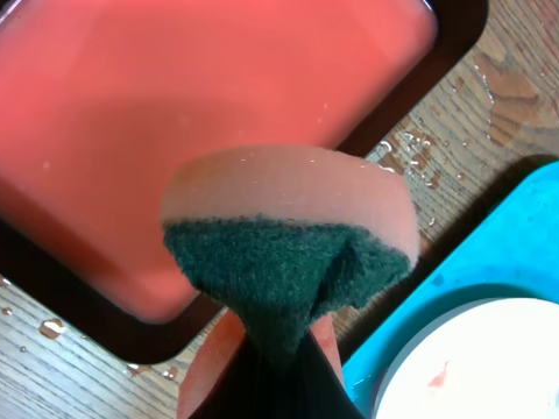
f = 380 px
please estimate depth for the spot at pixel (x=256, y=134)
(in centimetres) Somewhere near 22.0 centimetres.
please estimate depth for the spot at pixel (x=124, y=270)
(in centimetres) Somewhere near 22.2 centimetres.
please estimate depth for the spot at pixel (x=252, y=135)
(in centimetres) Somewhere near 22.0 centimetres.
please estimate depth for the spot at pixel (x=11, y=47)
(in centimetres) Somewhere near 18.9 centimetres.
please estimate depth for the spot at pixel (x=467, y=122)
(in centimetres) Somewhere near 24.8 centimetres.
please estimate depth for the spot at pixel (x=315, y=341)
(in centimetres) Somewhere near 8.3 centimetres.
